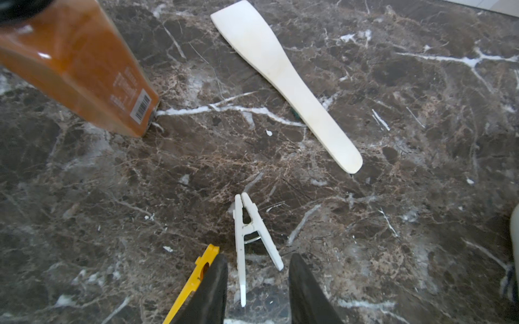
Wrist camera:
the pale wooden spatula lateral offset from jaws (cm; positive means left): 1.6
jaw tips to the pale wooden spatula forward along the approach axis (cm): 17.2
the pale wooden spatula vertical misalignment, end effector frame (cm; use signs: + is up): 12.1
